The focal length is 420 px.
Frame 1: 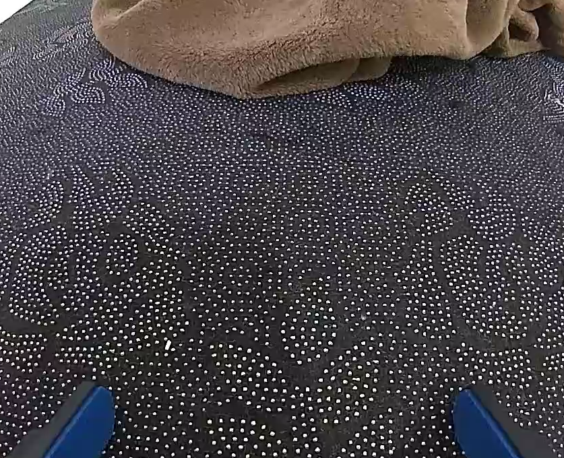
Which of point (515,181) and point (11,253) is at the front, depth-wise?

Point (11,253).

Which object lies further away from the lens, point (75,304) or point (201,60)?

Point (201,60).

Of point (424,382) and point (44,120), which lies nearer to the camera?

Point (424,382).

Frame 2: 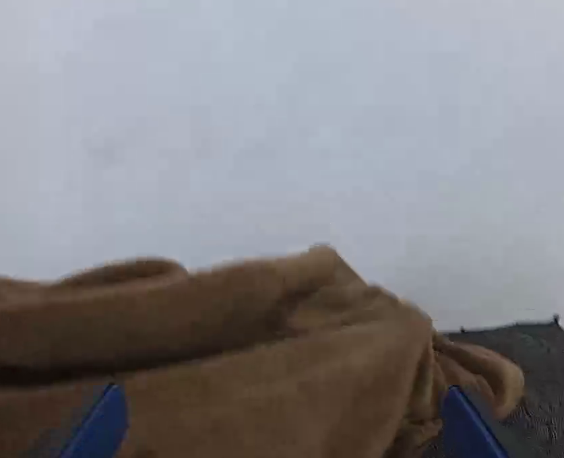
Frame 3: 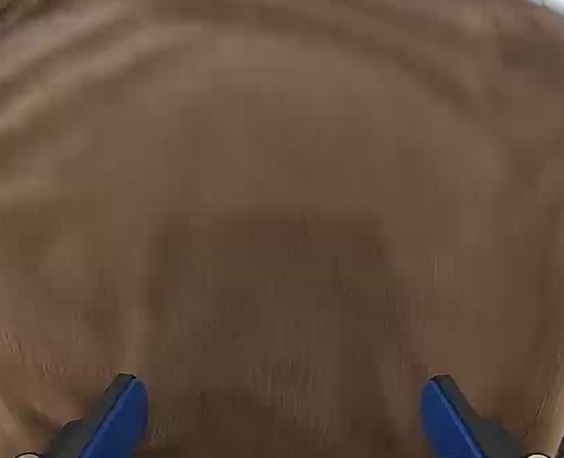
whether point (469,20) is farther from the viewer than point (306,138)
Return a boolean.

True

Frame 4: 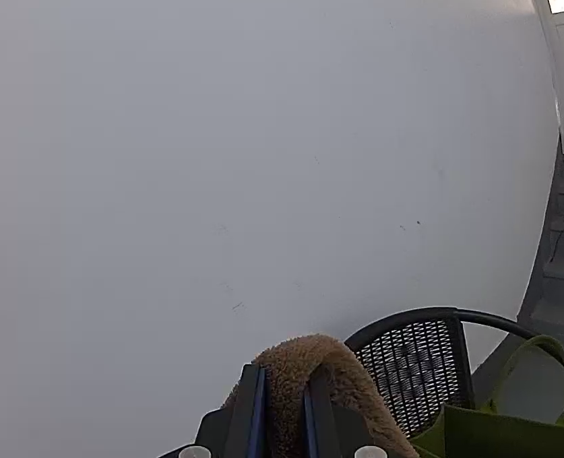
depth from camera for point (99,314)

~50.2 cm.

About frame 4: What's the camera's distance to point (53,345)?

~46.1 cm.

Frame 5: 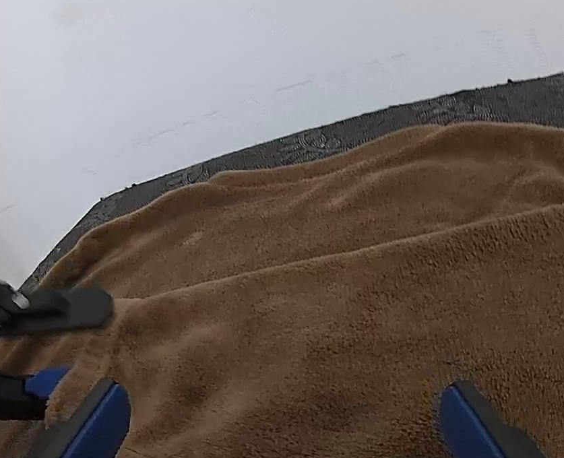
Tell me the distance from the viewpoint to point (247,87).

~47.0 cm.

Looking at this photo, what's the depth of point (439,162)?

~27.1 cm.

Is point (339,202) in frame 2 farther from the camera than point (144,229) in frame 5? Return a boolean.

True

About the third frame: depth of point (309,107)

~25.4 cm.

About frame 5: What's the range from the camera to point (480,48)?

~37.3 cm.

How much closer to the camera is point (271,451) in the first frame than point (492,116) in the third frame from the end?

16.3 cm.

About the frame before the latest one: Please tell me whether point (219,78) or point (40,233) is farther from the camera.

Point (219,78).

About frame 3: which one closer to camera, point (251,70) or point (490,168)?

Point (490,168).

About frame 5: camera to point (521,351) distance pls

~14.5 cm.

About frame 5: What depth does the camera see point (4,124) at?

~56.7 cm.

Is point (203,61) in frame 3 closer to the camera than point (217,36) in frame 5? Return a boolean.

True

